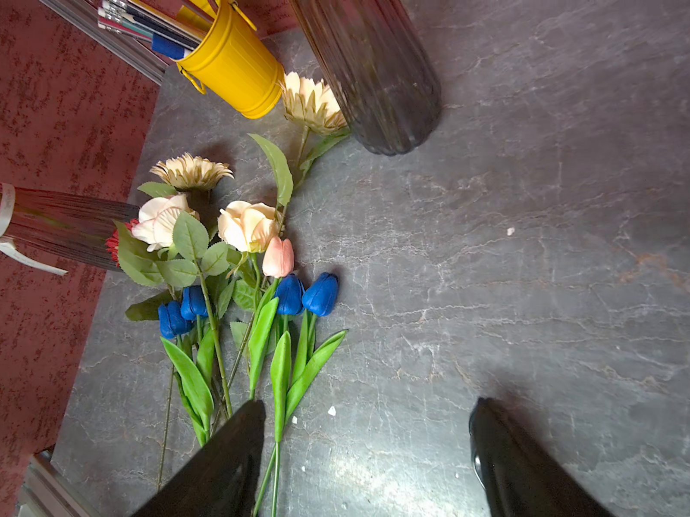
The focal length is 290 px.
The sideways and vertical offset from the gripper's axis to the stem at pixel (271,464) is 103 mm left and 242 mm down.
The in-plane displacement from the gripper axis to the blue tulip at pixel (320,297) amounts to 49 mm left and 84 mm down.
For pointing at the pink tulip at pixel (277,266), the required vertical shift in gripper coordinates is down.
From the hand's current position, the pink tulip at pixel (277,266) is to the left.
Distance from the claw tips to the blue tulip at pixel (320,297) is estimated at 211 mm.
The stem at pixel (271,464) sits 290 mm from the gripper's fingertips.
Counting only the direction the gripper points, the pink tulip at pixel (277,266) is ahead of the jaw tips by 228 mm.
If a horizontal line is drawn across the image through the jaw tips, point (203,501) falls below it.
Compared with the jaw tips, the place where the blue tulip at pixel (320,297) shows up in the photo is higher.
